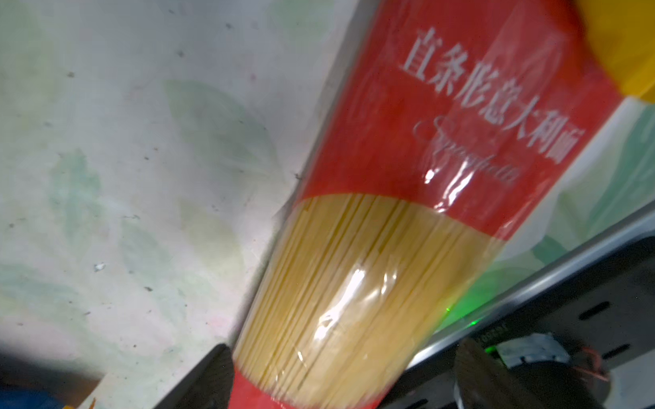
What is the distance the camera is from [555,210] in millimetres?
122

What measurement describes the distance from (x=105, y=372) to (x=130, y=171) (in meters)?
0.13

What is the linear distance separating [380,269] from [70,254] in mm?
143

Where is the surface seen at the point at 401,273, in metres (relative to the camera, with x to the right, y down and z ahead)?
(0.028, 0.024, 0.099)

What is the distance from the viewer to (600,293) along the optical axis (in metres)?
0.14

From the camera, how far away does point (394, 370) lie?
0.406 ft

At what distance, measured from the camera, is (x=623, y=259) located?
0.417ft

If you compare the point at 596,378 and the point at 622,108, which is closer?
the point at 622,108

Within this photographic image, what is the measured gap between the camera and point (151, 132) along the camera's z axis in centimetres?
10.8

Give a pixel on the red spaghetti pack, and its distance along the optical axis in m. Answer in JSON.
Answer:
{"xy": [386, 261], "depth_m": 0.098}

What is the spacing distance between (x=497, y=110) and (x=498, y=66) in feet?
0.04

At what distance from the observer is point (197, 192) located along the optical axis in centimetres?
11.9

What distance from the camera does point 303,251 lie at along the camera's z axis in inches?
4.10

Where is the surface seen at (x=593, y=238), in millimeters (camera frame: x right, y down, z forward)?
(133, 16, 128)

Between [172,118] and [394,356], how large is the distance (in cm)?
12.8

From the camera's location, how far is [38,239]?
0.421 ft

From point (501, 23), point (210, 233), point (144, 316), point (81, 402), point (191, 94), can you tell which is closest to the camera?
point (501, 23)

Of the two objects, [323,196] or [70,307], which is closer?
[323,196]
